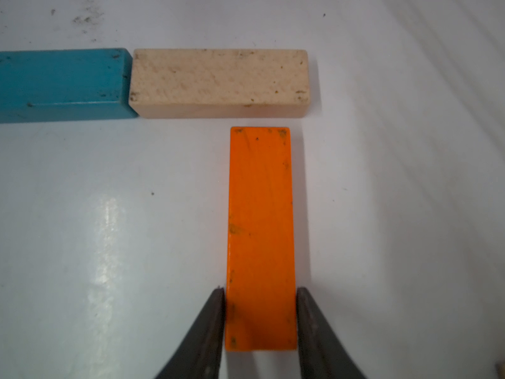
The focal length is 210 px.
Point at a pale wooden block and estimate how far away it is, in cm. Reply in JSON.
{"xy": [218, 79], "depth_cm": 10.5}
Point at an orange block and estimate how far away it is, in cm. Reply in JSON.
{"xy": [259, 213], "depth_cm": 9.3}
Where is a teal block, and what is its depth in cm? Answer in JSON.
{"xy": [41, 81], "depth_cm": 10.1}
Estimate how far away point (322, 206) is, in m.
0.108
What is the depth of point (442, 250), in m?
0.107
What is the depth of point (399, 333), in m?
0.099
